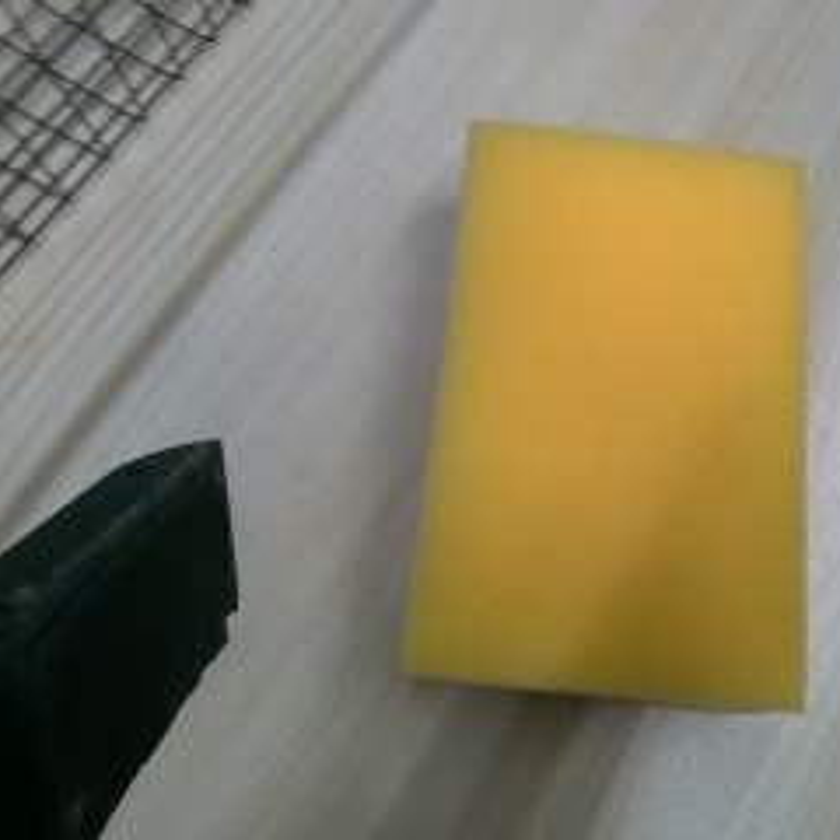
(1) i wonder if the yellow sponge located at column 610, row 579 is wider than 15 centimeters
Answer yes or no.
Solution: No
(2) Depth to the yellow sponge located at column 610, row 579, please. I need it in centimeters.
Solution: 13.0 centimeters
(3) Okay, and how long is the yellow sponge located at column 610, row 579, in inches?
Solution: 4.1 inches
